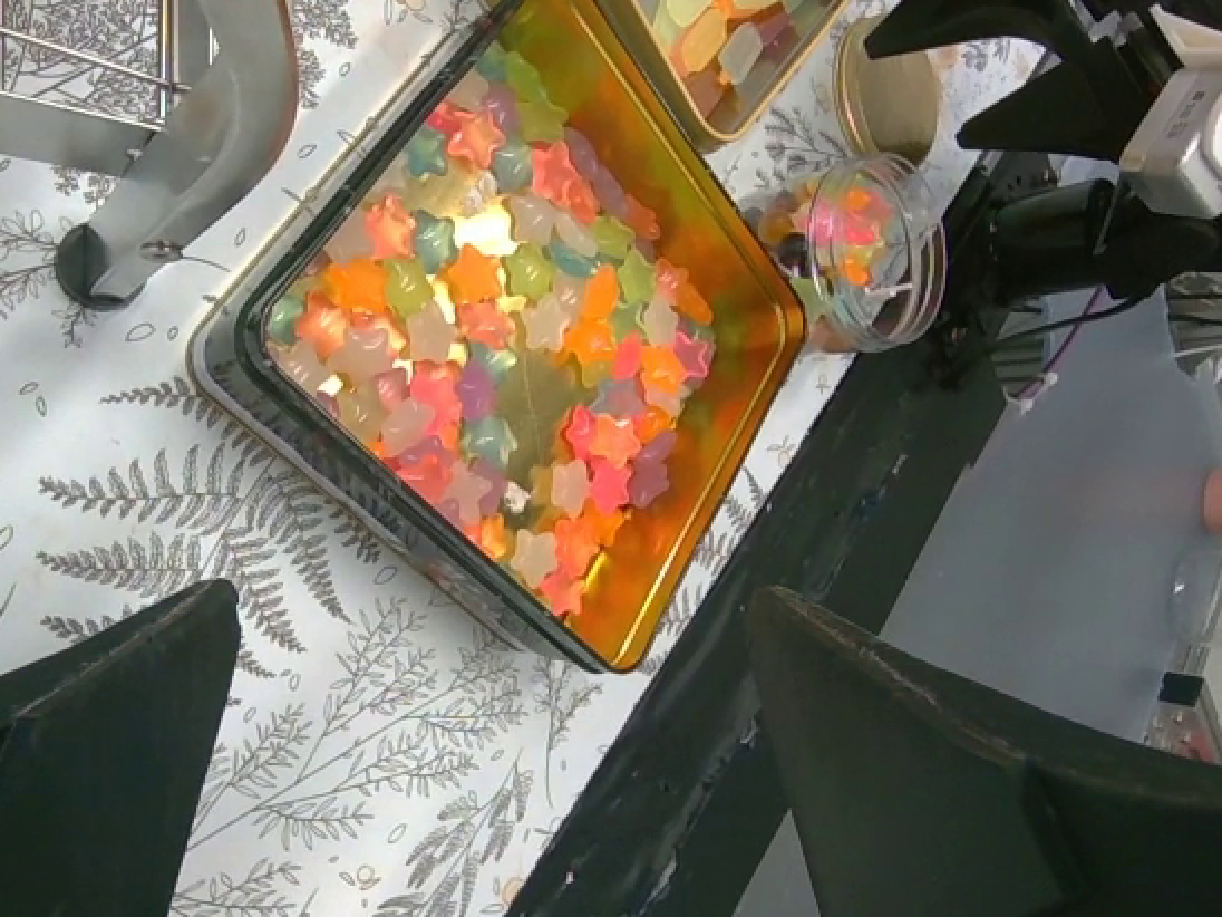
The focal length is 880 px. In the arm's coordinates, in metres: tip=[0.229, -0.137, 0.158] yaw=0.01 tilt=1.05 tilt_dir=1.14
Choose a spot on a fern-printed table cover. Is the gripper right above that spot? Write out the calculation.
Fern-printed table cover: pixel (23, 478)
Spot straight below the gripper: (215, 567)
Error right in the picture ≈ -0.053 m
Error up in the picture ≈ 0.026 m
Picture right, in the arm's axes = (cos(yaw), sin(yaw)) = (cos(0.01), sin(0.01)) = (1.000, 0.010)
Picture up, in the arm's axes = (-sin(yaw), cos(yaw)) = (-0.010, 1.000)
Move = error right × picture right + error up × picture up = -0.053 × (1.000, 0.010) + 0.026 × (-0.010, 1.000) = (-0.053, 0.025) m
Target = tip + move = (0.229, -0.137) + (-0.053, 0.025) = (0.176, -0.112) m
Distance to move = √((-0.053)² + 0.025²) = 0.059 m
Lined up (within 0.02 m)? 0.059 ≥ 0.02, so no
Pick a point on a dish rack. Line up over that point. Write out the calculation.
Dish rack: pixel (183, 161)
Spot straight below the gripper: (215, 567)
Error right in the picture ≈ -0.041 m
Error up in the picture ≈ 0.080 m
Picture right, in the arm's axes = (cos(yaw), sin(yaw)) = (cos(0.01), sin(0.01)) = (1.000, 0.010)
Picture up, in the arm's axes = (-sin(yaw), cos(yaw)) = (-0.010, 1.000)
Move = error right × picture right + error up × picture up = -0.041 × (1.000, 0.010) + 0.080 × (-0.010, 1.000) = (-0.042, 0.080) m
Target = tip + move = (0.229, -0.137) + (-0.042, 0.080) = (0.187, -0.057) m
Distance to move = √((-0.042)² + 0.080²) = 0.090 m
Lined up already (within 0.02 m)? 0.090 ≥ 0.02, so no
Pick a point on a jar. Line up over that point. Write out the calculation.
Jar: pixel (852, 233)
Spot straight below the gripper: (215, 567)
Error right in the picture ≈ 0.257 m
Error up in the picture ≈ 0.141 m
Picture right, in the arm's axes = (cos(yaw), sin(yaw)) = (cos(0.01), sin(0.01)) = (1.000, 0.010)
Picture up, in the arm's axes = (-sin(yaw), cos(yaw)) = (-0.010, 1.000)
Move = error right × picture right + error up × picture up = 0.257 × (1.000, 0.010) + 0.141 × (-0.010, 1.000) = (0.256, 0.144) m
Target = tip + move = (0.229, -0.137) + (0.256, 0.144) = (0.485, 0.007) m
Distance to move = √(0.256² + 0.144²) = 0.294 m
Lined up already (within 0.02 m)? 0.294 ≥ 0.02, so no
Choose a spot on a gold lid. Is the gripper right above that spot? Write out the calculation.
Gold lid: pixel (886, 99)
Spot straight below the gripper: (215, 567)
Error right in the picture ≈ 0.348 m
Error up in the picture ≈ 0.242 m
Picture right, in the arm's axes = (cos(yaw), sin(yaw)) = (cos(0.01), sin(0.01)) = (1.000, 0.010)
Picture up, in the arm's axes = (-sin(yaw), cos(yaw)) = (-0.010, 1.000)
Move = error right × picture right + error up × picture up = 0.348 × (1.000, 0.010) + 0.242 × (-0.010, 1.000) = (0.346, 0.245) m
Target = tip + move = (0.229, -0.137) + (0.346, 0.245) = (0.575, 0.108) m
Distance to move = √(0.346² + 0.245²) = 0.424 m
Lined up (within 0.02 m)? 0.424 ≥ 0.02, so no
